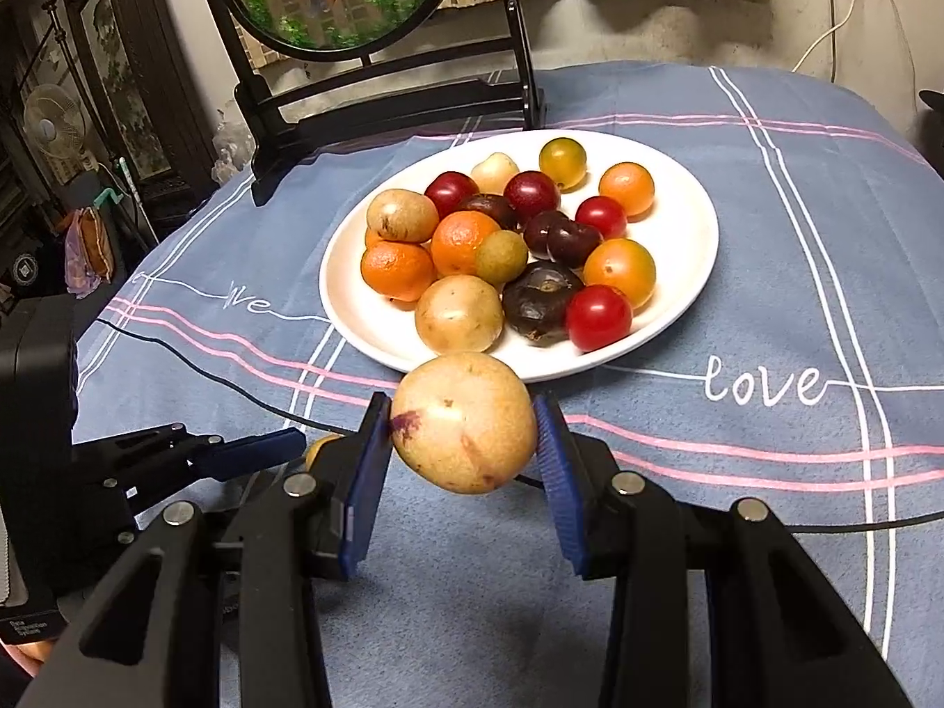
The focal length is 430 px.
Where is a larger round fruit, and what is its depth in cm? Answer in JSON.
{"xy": [462, 413], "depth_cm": 10.3}
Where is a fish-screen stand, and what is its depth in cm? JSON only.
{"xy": [284, 143], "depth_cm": 50.6}
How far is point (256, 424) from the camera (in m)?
0.230
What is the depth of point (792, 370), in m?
0.163
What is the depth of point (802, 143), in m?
0.276
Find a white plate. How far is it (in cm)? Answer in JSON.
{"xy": [678, 230], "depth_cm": 24.0}
